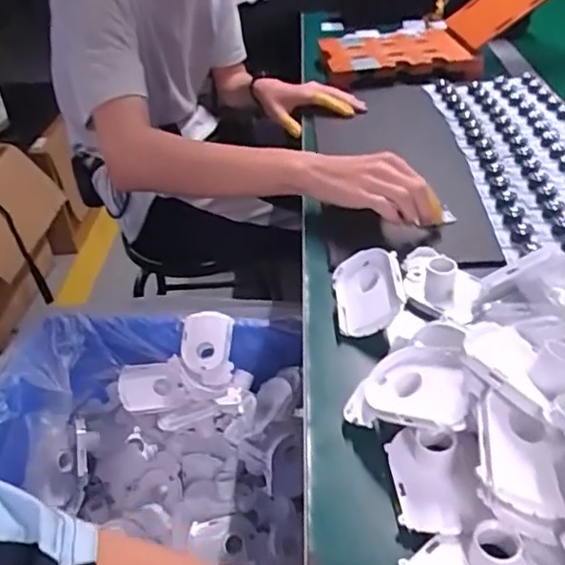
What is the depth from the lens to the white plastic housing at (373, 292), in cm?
56.6
